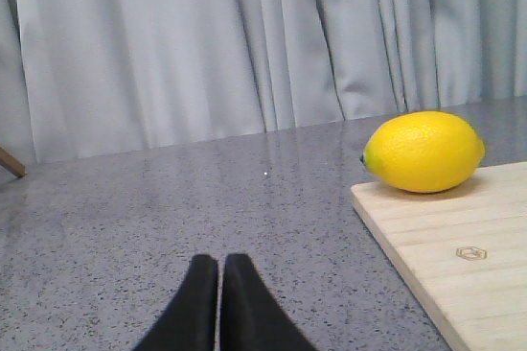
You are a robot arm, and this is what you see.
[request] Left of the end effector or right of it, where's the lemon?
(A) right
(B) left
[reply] A
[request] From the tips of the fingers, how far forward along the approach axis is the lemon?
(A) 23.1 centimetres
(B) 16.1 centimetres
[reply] A
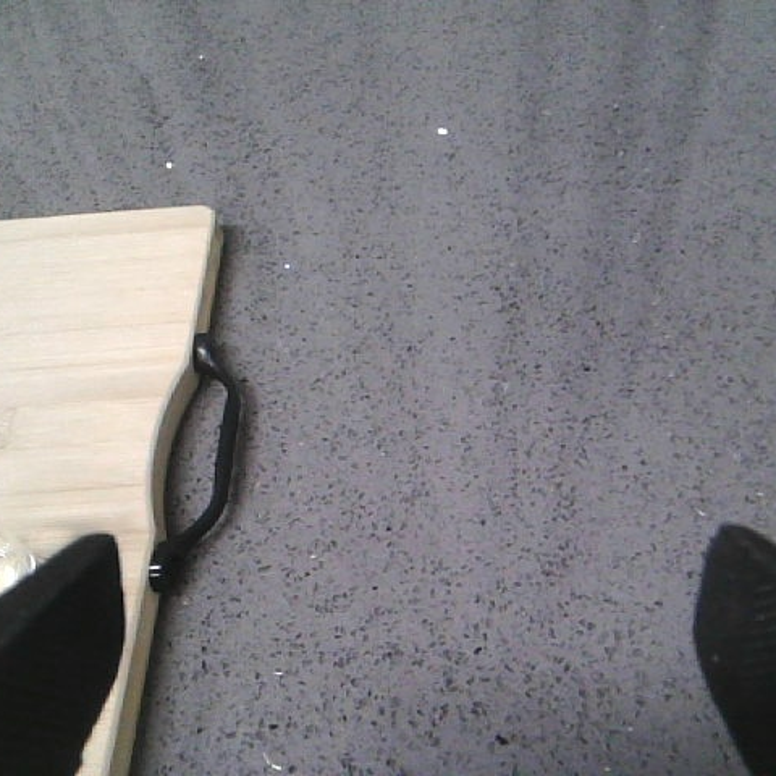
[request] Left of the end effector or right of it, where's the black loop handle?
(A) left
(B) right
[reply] A
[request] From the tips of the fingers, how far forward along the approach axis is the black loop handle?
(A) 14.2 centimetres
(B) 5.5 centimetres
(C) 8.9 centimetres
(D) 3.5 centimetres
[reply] A
